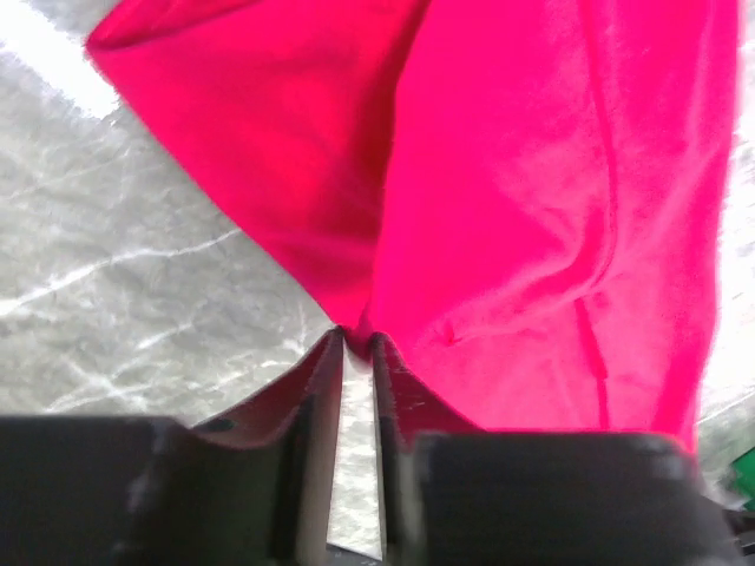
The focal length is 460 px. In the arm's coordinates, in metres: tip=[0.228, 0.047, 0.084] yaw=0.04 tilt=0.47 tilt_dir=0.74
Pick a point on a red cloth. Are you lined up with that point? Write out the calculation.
Red cloth: at (486, 179)
Spot straight below the gripper: (305, 241)
Offset right in the image ≈ 0.088 m
Offset up in the image ≈ 0.020 m
Image right, in the arm's axes = (cos(yaw), sin(yaw)) = (cos(0.04), sin(0.04)) = (0.999, 0.040)
Image up, in the arm's axes = (-sin(yaw), cos(yaw)) = (-0.040, 0.999)
Move = offset right × image right + offset up × image up = 0.088 × (0.999, 0.040) + 0.020 × (-0.040, 0.999) = (0.087, 0.024) m
Target = tip + move = (0.228, 0.047) + (0.087, 0.024) = (0.315, 0.071) m
Distance to move = √(0.087² + 0.024²) = 0.090 m
Lined up (within 0.02 m)? 0.090 ≥ 0.02, so no
